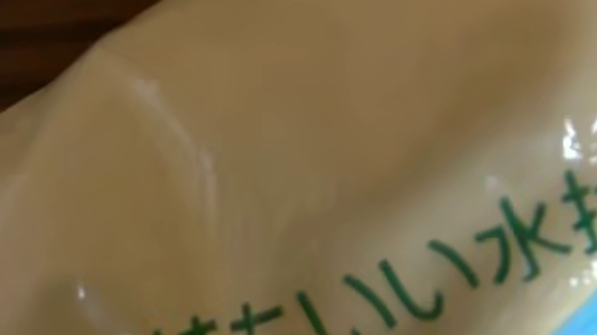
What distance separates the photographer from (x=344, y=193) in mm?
67

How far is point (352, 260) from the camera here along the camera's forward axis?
6.8cm

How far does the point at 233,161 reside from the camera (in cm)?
6.9

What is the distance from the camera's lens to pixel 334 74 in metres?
0.067

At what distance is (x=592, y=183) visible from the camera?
6.7 centimetres

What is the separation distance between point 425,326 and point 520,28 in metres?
0.034

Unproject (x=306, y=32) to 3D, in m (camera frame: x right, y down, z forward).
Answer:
(0.001, -0.014, 0.067)

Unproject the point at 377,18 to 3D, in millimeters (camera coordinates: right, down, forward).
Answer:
(8, -15, 66)

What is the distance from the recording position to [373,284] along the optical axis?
6.9 cm

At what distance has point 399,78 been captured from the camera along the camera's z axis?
2.58 inches

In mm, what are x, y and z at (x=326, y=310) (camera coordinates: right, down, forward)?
(3, 15, 70)

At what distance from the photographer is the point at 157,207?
0.232 feet

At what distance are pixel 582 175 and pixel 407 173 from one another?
0.064 feet

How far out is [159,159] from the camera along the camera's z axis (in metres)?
0.070

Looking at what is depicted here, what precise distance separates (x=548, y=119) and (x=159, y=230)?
0.139 feet

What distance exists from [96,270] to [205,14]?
2.9cm

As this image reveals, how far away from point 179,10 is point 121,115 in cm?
1.3

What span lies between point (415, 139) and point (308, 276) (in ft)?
0.060
